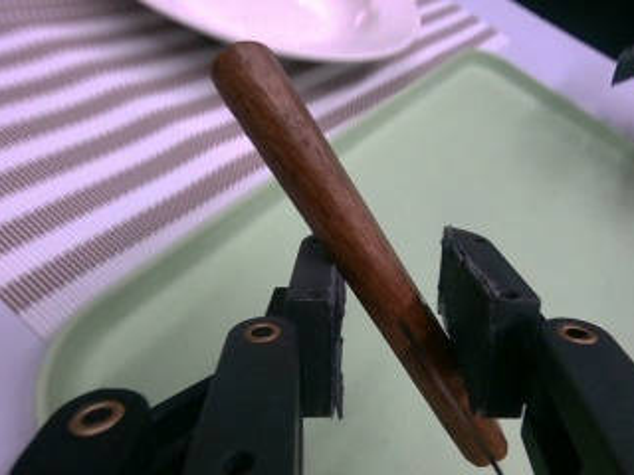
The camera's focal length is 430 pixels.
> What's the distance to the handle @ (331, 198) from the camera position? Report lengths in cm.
About 8.3 centimetres from the camera.
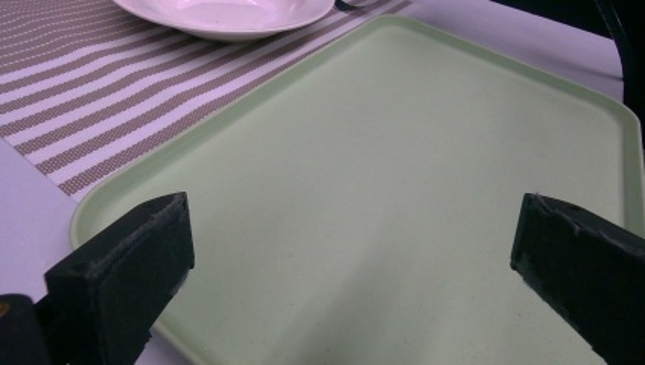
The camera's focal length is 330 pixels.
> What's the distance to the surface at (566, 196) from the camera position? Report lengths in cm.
About 23.0 centimetres from the camera.
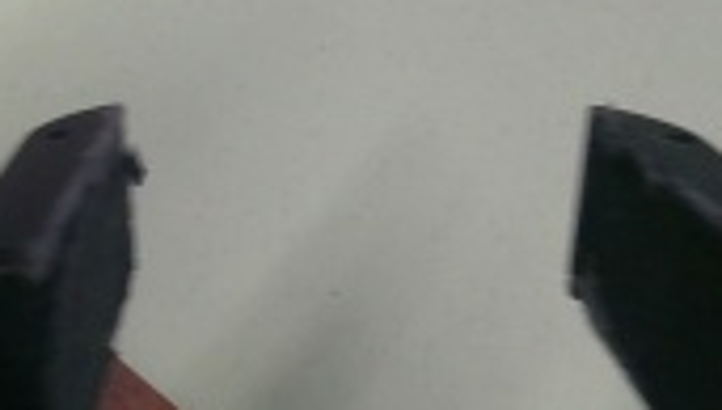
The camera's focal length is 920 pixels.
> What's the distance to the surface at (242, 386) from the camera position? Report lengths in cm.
About 15.7 centimetres from the camera.
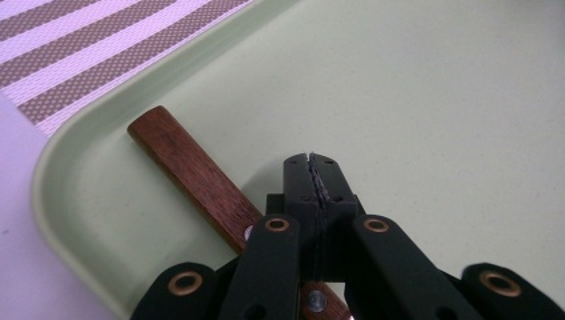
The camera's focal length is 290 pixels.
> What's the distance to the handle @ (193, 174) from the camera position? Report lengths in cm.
About 10.3 centimetres from the camera.
